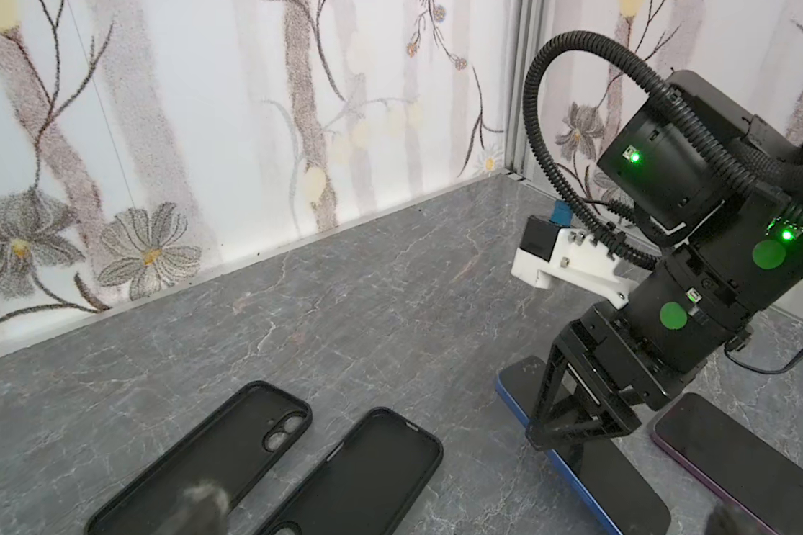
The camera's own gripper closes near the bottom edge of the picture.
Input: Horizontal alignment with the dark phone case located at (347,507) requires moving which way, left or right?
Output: left
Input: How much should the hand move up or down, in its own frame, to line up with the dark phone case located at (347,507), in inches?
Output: down by 8.9
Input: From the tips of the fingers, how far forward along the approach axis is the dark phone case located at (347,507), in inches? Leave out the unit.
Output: 6.8
